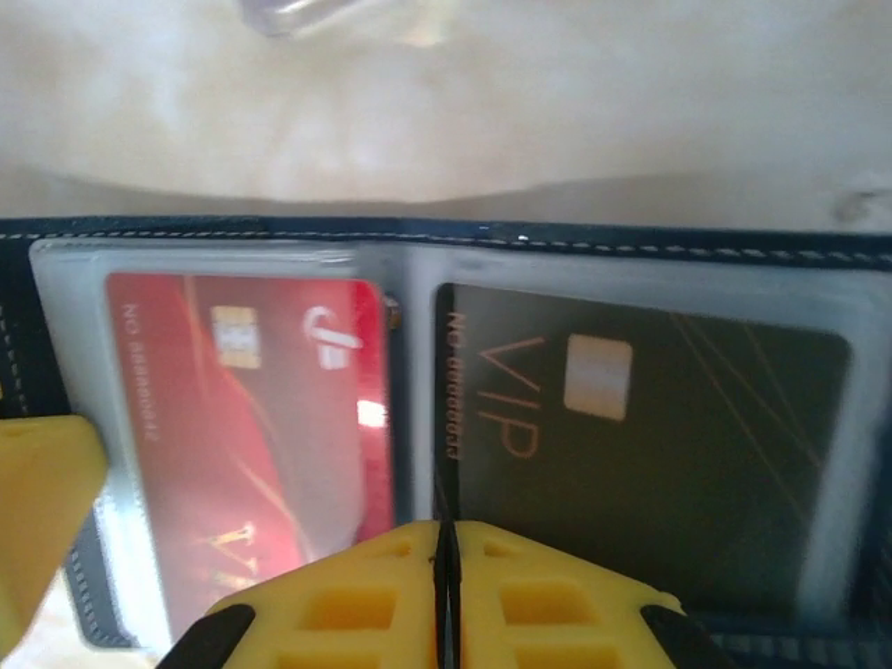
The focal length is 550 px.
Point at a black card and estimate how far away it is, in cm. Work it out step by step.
Location: (651, 442)
Edges: (434, 428), (820, 478)
Span in the image = sqrt((820 - 434)^2 + (478 - 428)^2) = 389 px
True span: about 6.0 cm
Distance from the camera = focal length * true span / span in the image = 550 * 6.0 / 389 = 8.5 cm
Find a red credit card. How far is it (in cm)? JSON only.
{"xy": [255, 386], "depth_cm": 9.6}
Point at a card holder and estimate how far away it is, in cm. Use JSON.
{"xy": [605, 293], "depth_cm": 8.2}
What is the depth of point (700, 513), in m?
0.087
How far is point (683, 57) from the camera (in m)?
0.077
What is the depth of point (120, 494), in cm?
11.5
